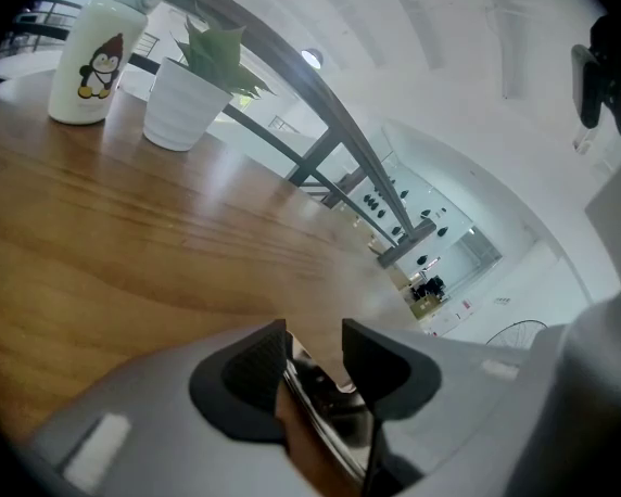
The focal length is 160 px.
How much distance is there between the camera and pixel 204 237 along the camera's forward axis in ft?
0.408

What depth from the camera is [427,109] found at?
1.642 meters

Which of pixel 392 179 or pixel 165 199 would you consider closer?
pixel 165 199

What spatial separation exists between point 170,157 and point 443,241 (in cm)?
389.4

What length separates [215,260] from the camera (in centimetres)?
11.9

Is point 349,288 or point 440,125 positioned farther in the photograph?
point 440,125

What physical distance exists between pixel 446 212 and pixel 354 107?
9.568ft

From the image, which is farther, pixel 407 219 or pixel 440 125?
pixel 440 125

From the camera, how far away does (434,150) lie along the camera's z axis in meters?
1.861

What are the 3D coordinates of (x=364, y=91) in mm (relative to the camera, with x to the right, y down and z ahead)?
(1143, -3345, 2556)

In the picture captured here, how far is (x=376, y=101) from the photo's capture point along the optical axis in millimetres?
2291

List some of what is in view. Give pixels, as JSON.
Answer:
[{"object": "clip", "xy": [328, 399]}, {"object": "white plant pot", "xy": [187, 102]}]

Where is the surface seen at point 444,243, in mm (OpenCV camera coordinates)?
(2710, -72, 2774)

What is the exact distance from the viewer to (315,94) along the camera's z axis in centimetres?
36.5

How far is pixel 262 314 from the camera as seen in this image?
0.120m

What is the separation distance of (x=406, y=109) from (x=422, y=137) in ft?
2.017

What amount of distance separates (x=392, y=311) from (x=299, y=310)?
26.8 cm

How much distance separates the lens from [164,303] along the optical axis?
0.074m
